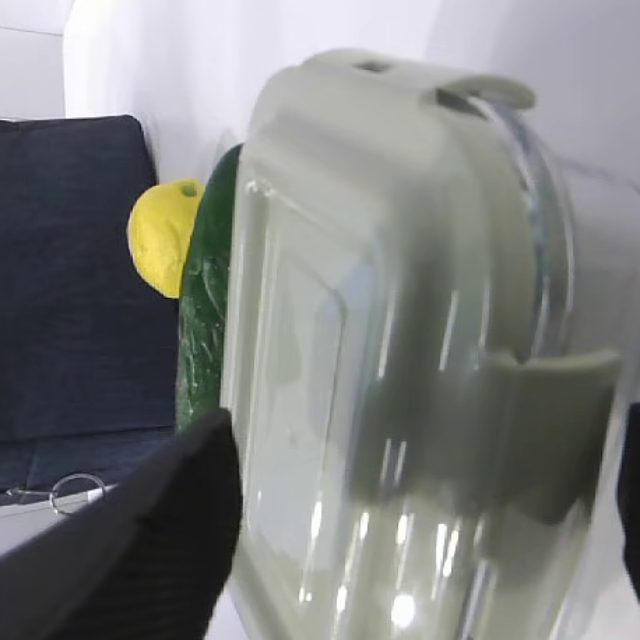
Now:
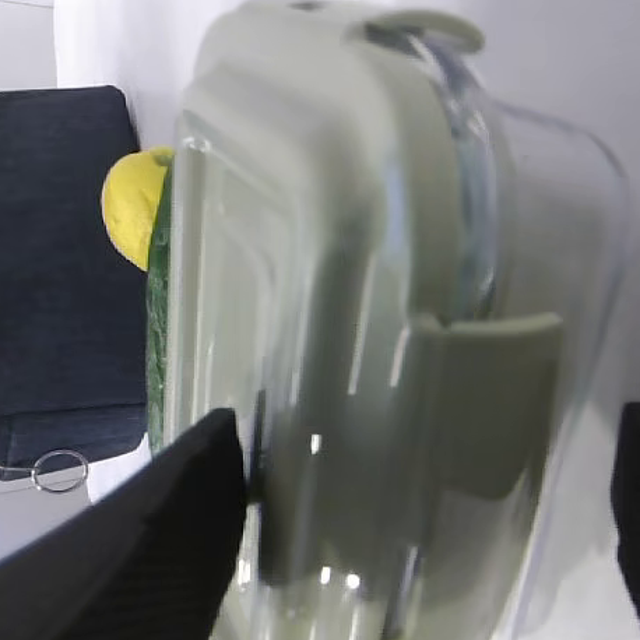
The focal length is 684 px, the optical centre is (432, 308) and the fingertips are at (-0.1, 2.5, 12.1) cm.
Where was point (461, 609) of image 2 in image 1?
[522, 621]
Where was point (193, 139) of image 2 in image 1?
[255, 183]
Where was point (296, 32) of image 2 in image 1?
[366, 93]
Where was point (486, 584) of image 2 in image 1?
[543, 599]
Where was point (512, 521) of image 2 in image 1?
[568, 539]
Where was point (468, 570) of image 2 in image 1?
[530, 585]
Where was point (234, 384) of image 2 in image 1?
[297, 412]
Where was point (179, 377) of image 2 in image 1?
[235, 406]
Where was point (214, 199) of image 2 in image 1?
[277, 238]
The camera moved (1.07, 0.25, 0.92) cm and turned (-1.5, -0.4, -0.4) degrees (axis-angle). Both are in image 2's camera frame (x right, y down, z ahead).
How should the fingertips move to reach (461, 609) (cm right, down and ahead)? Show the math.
In image 1: (522, 621)
Lens distortion: small
With the camera's turn undone = (522, 621) rotated by (1.5, 0.4, 0.4) degrees = (524, 600)
Shift in x = 524 − 461 = 63 px
Pixels from centre = 524 − 432 = 92 px
Depth = (focal length × move right − pixels from centre × move ahead) ÷ shift = (684 × 1.07 − 92 × 0.92) ÷ 63 = (731.88 − 84.64) ÷ 63 = 647.24 ÷ 63 = 10.3 cm
Right of the camera = (x − centre x) × depth ÷ focal length = (461 − 432) × 10.3 ÷ 684 = 0.4 cm
Down from the camera = (y − centre y) × depth ÷ focal length = (609 − 308) × 10.3 ÷ 684 = 4.5 cm
Offset = (right, down, depth) − fingertips = (0.4, 4.5, 10.3) − (-0.1, 2.5, 12.1) = (0.5, 2.0, -1.8) cm
Between the fingers? maybe
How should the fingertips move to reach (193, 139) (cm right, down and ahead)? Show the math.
In image 1: (255, 183)
Lens distortion: small
With the camera's turn undone = (255, 183) rotated by (1.5, 0.4, 0.4) degrees = (260, 163)
Shift in x = 260 − 193 = 67 px
Pixels from centre = 260 − 432 = -172 px
Depth = (focal length × move right − pixels from centre × move ahead) ÷ shift = (684 × 1.07 − (-172) × 0.92) ÷ 67 = (731.88 − (-158.24)) ÷ 67 = 890.12 ÷ 67 = 13.3 cm
Right of the camera = (x − centre x) × depth ÷ focal length = (193 − 432) × 13.3 ÷ 684 = -4.6 cm
Down from the camera = (y − centre y) × depth ÷ focal length = (139 − 308) × 13.3 ÷ 684 = -3.3 cm
Offset = (right, down, depth) − fingertips = (-4.6, -3.3, 13.3) − (-0.1, 2.5, 12.1) = (-4.5, -5.8, 1.2) cm
Between the fingers? no
